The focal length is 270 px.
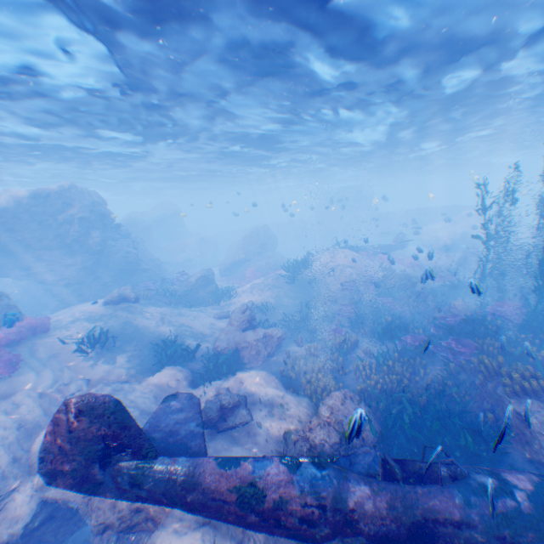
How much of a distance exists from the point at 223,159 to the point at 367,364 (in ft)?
77.9

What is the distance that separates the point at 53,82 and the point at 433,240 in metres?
36.6

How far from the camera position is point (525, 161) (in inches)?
1706

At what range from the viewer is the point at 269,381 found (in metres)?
9.70

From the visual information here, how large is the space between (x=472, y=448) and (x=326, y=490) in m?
4.57

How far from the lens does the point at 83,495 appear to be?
6.71m

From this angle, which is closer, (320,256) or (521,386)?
(521,386)

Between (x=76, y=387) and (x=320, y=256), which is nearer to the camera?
(x=76, y=387)

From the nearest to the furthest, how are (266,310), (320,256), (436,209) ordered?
(266,310) → (320,256) → (436,209)

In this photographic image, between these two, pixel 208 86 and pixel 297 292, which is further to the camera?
pixel 297 292

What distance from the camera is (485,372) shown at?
8.53m

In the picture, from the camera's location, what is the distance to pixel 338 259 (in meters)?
20.8

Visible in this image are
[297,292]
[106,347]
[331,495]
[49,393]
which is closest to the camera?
[331,495]

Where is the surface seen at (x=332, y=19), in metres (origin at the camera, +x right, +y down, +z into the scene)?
(1.99, -8.26, 8.91)

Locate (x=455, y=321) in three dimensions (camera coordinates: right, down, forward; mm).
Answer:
(8123, 2205, 12062)

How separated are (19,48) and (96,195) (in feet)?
45.2

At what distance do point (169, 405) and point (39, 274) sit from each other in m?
19.3

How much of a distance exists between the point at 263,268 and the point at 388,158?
2065 cm

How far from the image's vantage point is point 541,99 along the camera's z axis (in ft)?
56.5

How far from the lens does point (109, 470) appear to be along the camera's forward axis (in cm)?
493

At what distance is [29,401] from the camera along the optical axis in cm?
944

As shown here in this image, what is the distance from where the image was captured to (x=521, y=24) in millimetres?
9789

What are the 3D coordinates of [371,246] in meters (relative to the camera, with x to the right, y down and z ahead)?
(9.58, -2.43, 26.31)
